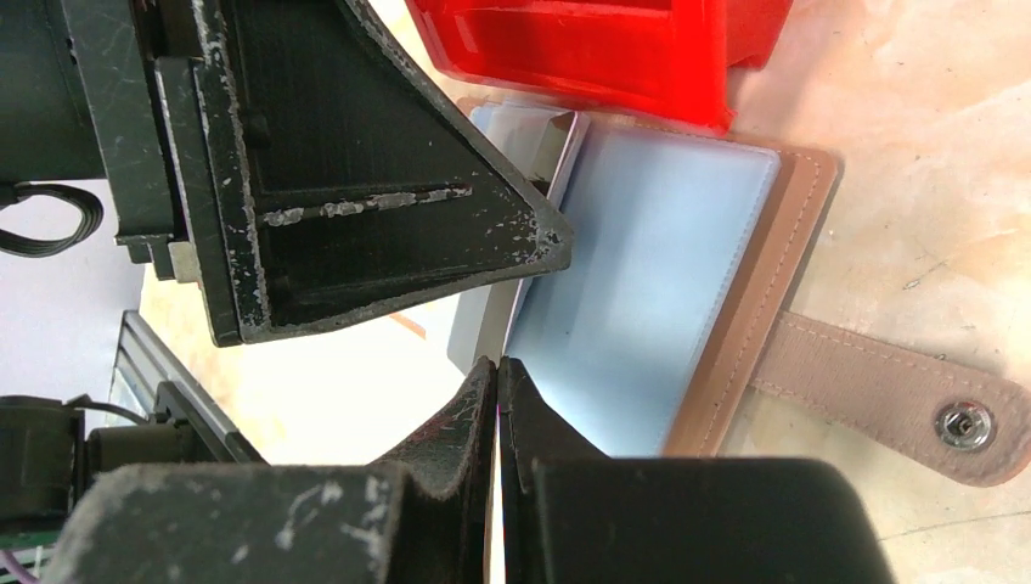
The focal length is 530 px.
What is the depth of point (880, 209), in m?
0.13
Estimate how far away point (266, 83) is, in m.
0.10
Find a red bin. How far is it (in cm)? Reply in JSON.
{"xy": [638, 55], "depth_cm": 13.0}
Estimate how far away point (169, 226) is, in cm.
10.7
